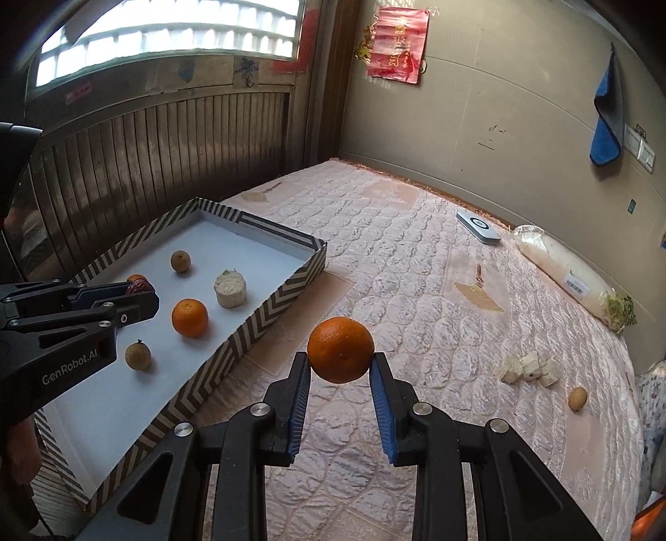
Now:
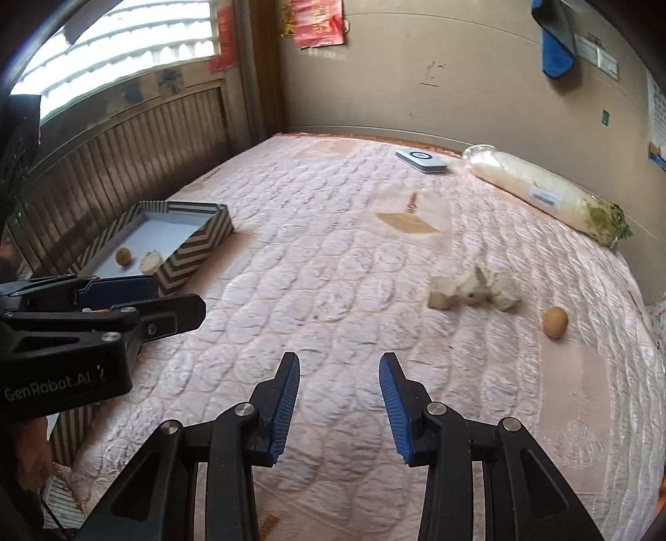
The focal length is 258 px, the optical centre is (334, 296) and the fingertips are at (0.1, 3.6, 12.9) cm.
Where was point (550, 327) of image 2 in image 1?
[573, 402]
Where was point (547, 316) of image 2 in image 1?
[573, 394]
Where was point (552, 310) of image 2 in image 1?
[577, 389]
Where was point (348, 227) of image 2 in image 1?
[434, 293]
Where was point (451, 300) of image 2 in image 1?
[518, 377]
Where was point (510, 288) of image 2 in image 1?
[553, 370]
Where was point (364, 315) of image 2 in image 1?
[460, 384]
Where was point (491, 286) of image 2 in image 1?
[543, 368]
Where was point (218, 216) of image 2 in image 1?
[319, 254]
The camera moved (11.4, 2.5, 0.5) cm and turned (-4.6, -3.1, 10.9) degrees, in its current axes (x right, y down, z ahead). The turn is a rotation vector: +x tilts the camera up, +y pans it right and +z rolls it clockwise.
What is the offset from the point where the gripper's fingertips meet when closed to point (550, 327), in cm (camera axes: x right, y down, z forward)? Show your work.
In image 1: (573, 402)
Lens distortion: too large to triangulate
Depth ≈ 16.1 cm
Right of the camera ≈ 18.4 cm
Down from the camera ≈ 2.7 cm
Offset = (right, down, depth) - fingertips = (18.4, 2.7, 16.1) - (0.1, 3.6, 12.9) = (18.3, -0.9, 3.2) cm
Would the fingertips close on that exact spot? no
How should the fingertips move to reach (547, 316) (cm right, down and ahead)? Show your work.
In image 1: (573, 394)
Lens distortion: too large to triangulate
Depth ≈ 16.6 cm
Right of the camera ≈ 18.5 cm
Down from the camera ≈ 1.8 cm
Offset = (right, down, depth) - fingertips = (18.5, 1.8, 16.6) - (0.1, 3.6, 12.9) = (18.4, -1.8, 3.7) cm
Would the fingertips close on that exact spot? no
